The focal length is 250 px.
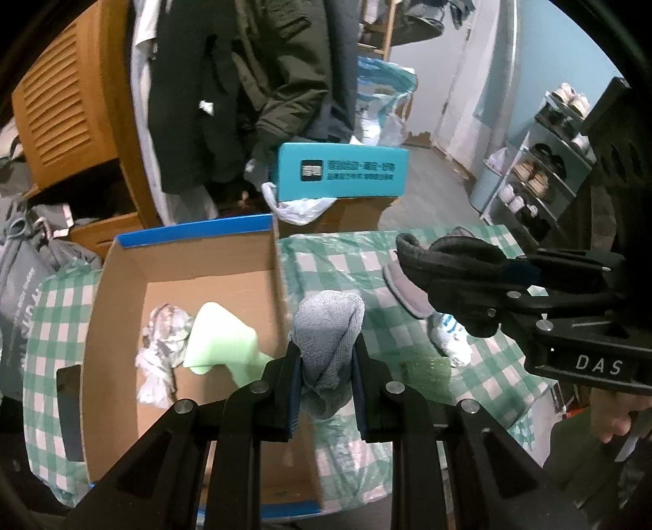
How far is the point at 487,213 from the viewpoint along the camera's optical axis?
120.1 cm

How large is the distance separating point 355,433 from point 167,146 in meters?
0.63

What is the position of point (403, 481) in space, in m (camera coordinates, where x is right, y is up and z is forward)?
(0.019, -0.049, 0.042)

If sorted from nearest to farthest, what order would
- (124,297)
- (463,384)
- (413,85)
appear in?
1. (124,297)
2. (463,384)
3. (413,85)

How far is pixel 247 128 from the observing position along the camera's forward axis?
1.792 feet

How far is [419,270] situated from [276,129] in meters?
0.47

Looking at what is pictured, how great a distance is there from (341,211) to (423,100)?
4.802 ft

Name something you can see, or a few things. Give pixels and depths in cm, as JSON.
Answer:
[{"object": "crumpled patterned rag", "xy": [161, 350], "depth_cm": 24.7}, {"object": "grey sock", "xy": [330, 334], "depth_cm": 10.3}, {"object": "mint-green cloth", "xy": [220, 342], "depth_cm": 28.7}, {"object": "cardboard box", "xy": [122, 294], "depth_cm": 25.2}, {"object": "blue-striped sock", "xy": [448, 338], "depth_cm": 32.1}]

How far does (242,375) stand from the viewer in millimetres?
262

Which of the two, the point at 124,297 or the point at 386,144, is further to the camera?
the point at 386,144

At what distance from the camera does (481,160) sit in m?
1.38

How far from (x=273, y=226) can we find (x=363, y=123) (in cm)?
45.2

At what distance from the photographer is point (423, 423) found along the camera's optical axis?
0.06 m

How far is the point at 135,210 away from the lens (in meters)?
0.62

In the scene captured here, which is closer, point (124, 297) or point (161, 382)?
point (161, 382)

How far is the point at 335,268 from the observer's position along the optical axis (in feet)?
1.29

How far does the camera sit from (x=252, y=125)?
1.787 feet

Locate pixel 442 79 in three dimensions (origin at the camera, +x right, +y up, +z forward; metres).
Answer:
(0.843, 1.396, 1.224)
